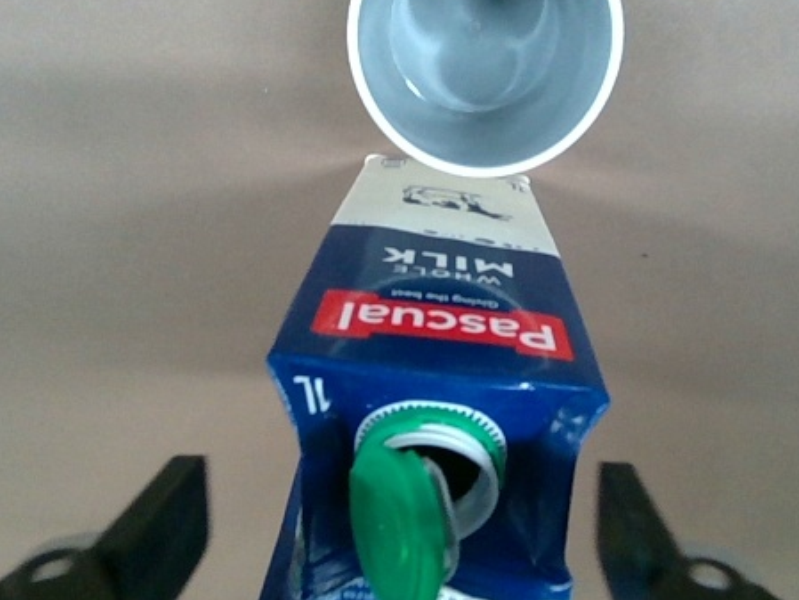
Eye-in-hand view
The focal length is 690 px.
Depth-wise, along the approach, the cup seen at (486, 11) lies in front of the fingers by 13.2cm.
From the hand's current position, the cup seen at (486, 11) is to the right.
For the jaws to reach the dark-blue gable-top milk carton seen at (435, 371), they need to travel 0.8cm right, 4.0cm up and 2.8cm back.
